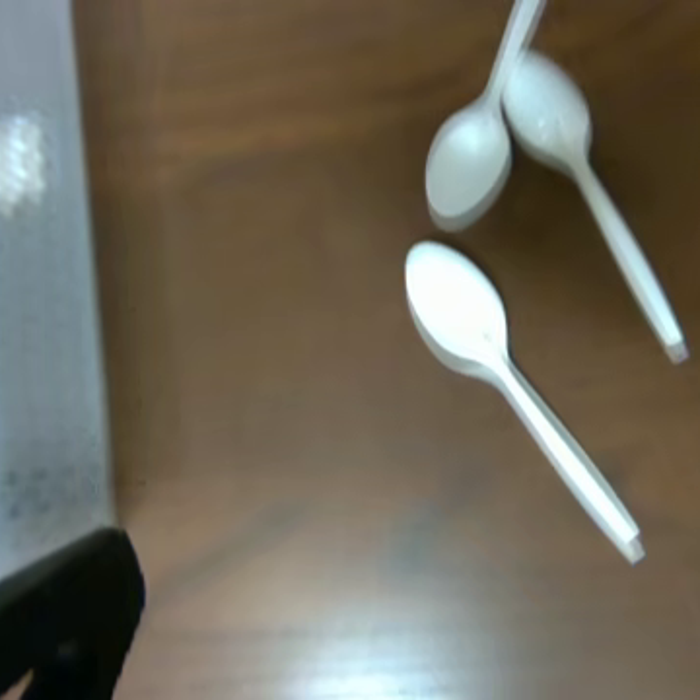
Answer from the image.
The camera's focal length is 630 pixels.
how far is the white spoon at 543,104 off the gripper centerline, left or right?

Seen from the wrist camera, the white spoon at 543,104 is offset from the fingertips by 2.3 inches to the right.

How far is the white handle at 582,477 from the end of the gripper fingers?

Measured from the fingertips, the white handle at 582,477 is 8.4 inches away.

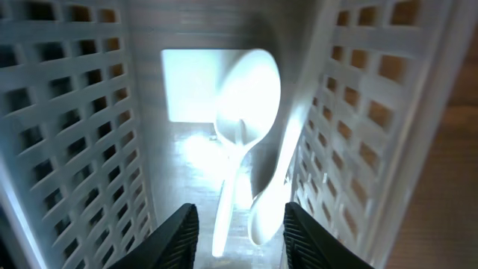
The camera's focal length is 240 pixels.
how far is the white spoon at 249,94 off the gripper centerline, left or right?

Seen from the wrist camera, the white spoon at 249,94 is offset from the fingertips by 0.3 inches to the right.

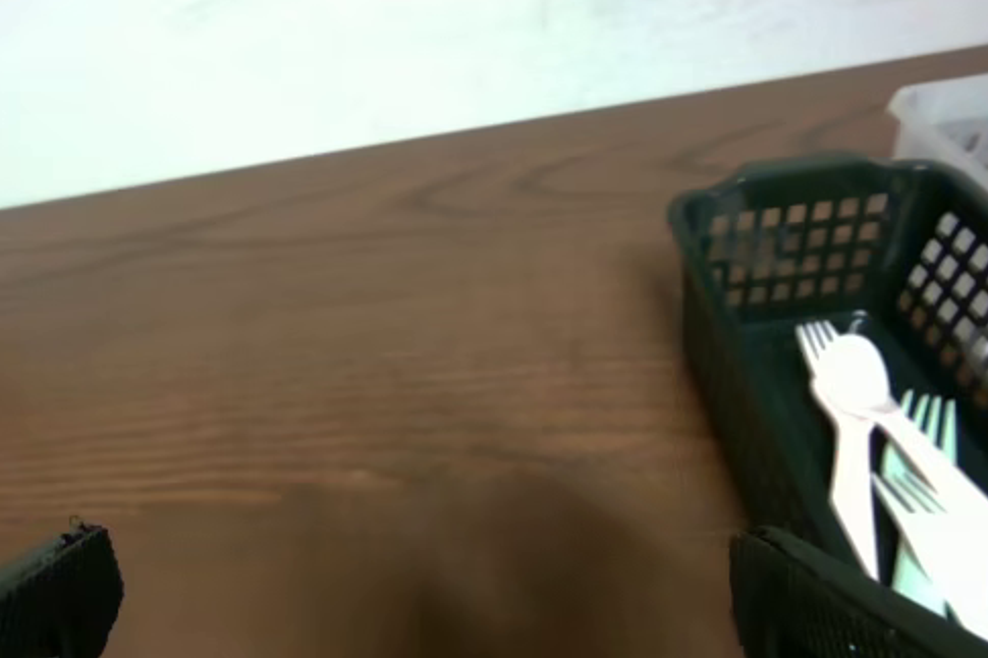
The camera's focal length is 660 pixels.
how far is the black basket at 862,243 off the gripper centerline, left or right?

Seen from the wrist camera, the black basket at 862,243 is offset from the fingertips by 8.6 inches to the right.

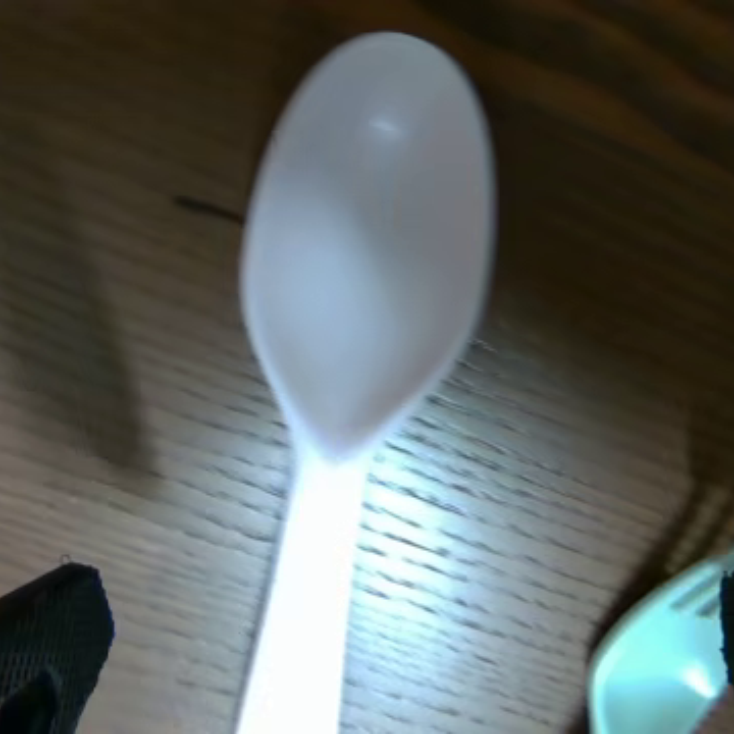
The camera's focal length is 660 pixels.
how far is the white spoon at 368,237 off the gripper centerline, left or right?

Seen from the wrist camera, the white spoon at 368,237 is offset from the fingertips by 0.2 inches to the left.

